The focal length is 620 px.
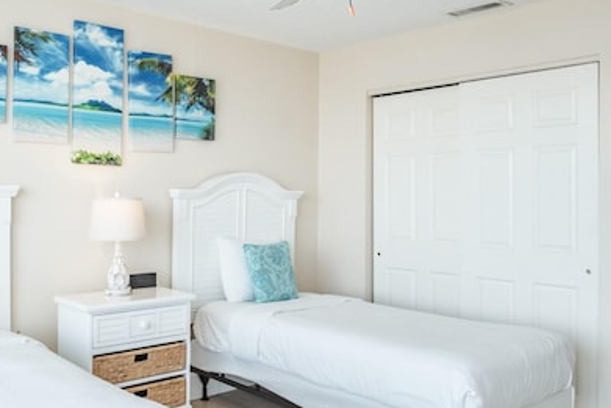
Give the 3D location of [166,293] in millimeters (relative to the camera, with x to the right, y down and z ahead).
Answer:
(-857, 549, 3738)

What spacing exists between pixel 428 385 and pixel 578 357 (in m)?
1.52

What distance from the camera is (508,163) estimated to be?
13.9 ft

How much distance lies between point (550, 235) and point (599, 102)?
0.83 meters

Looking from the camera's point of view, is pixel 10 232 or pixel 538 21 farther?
pixel 538 21

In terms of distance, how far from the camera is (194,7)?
3903 mm

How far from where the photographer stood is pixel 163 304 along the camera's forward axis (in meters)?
3.55

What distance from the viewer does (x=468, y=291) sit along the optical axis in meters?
4.41

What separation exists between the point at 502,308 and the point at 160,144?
2502 millimetres

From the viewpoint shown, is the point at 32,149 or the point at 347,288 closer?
the point at 32,149

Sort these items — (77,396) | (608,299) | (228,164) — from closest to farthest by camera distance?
(77,396)
(608,299)
(228,164)

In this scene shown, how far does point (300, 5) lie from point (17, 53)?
1.74 metres

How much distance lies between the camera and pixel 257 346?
3639 millimetres

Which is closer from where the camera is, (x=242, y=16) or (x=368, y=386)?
(x=368, y=386)

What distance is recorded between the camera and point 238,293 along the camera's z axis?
4.14 meters

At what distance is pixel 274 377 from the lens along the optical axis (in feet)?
11.9

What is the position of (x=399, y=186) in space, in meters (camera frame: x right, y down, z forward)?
(0.70, -0.13, 4.82)

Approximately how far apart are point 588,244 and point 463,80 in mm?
1346

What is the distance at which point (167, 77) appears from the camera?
4.11 metres

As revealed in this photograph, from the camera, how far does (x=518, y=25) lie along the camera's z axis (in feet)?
13.5

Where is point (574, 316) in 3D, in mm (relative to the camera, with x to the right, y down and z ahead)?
(1592, 673, 3939)

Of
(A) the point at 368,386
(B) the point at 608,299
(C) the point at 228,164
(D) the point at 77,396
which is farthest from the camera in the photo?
(C) the point at 228,164

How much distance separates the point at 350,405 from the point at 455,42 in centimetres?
258
